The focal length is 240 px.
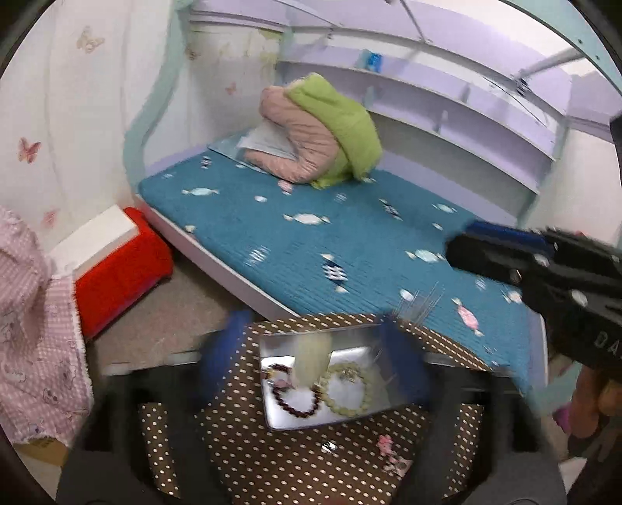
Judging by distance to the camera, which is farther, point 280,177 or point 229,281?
point 280,177

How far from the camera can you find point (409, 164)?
1372 millimetres

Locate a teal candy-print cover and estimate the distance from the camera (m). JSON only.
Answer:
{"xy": [350, 233], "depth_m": 0.930}

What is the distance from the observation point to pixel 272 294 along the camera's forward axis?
2.282 feet

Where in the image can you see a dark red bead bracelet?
(294, 406)

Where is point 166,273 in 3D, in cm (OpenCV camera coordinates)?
(-73.0, 11.8, 104.5)

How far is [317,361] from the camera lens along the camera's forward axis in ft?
0.686

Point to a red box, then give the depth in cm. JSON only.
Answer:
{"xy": [119, 275], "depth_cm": 78.2}

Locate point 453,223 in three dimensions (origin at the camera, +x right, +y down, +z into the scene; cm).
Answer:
(77.8, -14.8, 113.6)

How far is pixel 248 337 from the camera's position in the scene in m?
0.278

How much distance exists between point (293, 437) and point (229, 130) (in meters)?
1.626

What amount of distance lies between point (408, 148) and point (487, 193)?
58.4 cm

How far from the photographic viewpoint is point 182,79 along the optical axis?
34.51 inches

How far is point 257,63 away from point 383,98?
2.834 ft

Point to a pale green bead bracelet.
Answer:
[346,392]

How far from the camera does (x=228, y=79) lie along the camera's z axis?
1123 mm

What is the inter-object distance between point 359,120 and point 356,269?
0.778m

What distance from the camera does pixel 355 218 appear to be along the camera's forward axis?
3.321 feet

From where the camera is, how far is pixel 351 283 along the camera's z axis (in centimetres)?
74.3

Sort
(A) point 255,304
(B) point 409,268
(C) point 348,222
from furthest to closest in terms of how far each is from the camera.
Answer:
(C) point 348,222
(B) point 409,268
(A) point 255,304

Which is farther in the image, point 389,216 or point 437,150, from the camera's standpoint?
point 437,150

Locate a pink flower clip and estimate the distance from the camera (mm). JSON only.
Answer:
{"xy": [387, 446], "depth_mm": 188}
